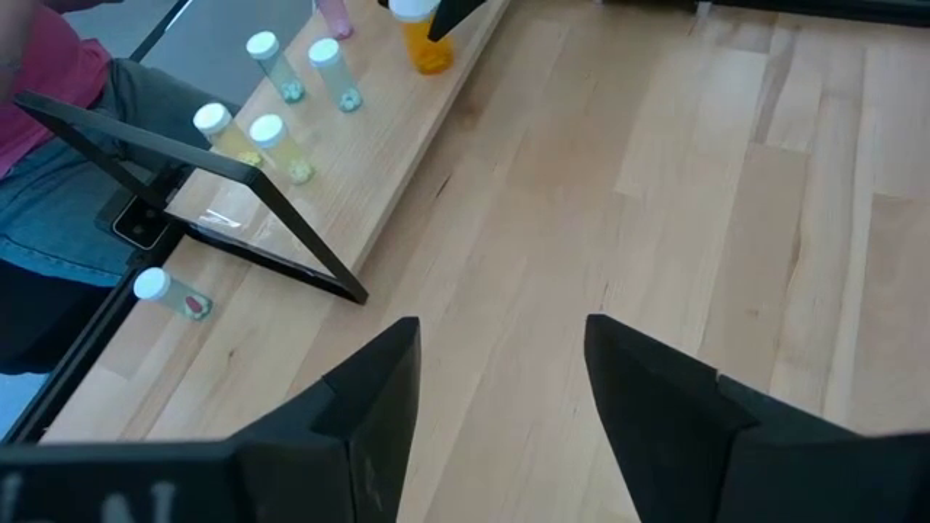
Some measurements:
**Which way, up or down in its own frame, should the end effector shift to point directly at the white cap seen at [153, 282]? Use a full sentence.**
In the end effector's frame, the vertical direction toward the white cap seen at [153, 282] is down.

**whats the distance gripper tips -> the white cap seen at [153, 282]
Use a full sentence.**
The separation between the fingertips and the white cap seen at [153, 282] measures 363 mm.

